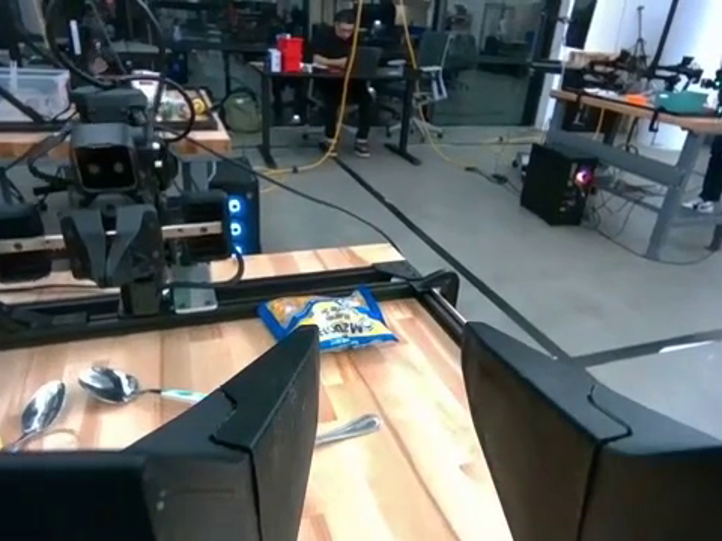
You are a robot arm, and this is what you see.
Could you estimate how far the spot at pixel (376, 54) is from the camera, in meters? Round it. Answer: 3.75 m
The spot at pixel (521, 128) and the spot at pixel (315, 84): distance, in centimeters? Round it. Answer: 259 cm
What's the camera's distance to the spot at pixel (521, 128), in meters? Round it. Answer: 5.43 m
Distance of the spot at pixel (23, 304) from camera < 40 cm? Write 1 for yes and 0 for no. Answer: 0
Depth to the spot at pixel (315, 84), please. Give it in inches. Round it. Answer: 157 in
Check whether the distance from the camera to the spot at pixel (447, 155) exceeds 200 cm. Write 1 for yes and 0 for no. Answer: 1
